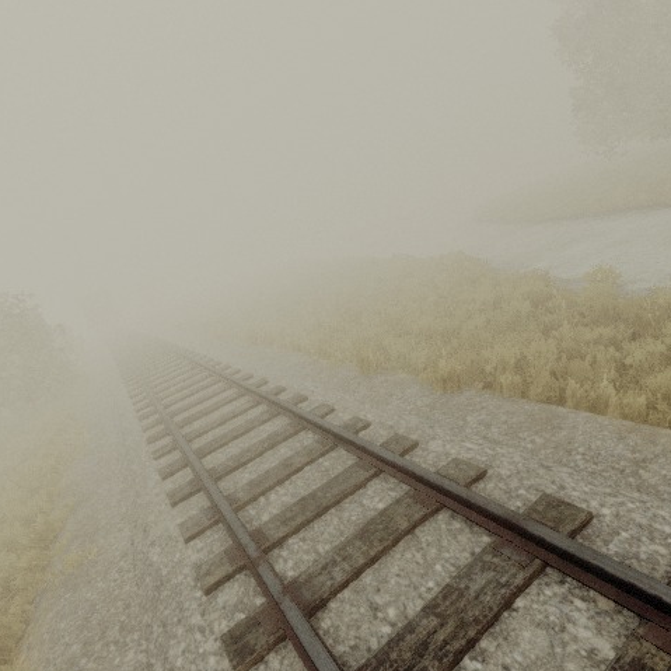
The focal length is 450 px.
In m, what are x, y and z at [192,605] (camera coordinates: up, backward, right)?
(-2.28, -3.98, -1.21)

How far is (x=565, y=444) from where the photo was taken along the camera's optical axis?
171 inches

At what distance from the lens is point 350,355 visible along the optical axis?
34.5ft

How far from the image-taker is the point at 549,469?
3.97 m

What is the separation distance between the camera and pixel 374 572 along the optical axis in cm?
357

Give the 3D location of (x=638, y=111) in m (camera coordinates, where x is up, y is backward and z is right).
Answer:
(12.20, -23.29, 16.45)

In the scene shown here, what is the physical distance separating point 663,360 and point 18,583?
891 cm

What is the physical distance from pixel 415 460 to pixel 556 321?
4.91m

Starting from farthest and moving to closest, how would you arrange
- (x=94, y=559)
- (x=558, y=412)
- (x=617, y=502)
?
(x=94, y=559)
(x=558, y=412)
(x=617, y=502)

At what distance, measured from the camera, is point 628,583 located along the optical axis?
2505 millimetres

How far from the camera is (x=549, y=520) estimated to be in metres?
3.32

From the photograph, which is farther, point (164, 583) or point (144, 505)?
point (144, 505)

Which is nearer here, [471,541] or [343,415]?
[471,541]

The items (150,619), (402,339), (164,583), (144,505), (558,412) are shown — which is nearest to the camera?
(150,619)

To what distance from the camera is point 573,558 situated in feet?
9.18

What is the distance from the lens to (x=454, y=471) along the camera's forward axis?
426 cm

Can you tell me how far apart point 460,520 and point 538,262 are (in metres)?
12.3

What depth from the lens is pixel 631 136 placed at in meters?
22.2

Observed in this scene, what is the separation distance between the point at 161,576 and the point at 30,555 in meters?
3.15

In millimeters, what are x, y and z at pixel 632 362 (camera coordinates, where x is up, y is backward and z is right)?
(-320, -5615, 3753)

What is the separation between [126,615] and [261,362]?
786cm

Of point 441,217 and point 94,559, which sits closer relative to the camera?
point 94,559

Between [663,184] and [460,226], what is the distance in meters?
17.6
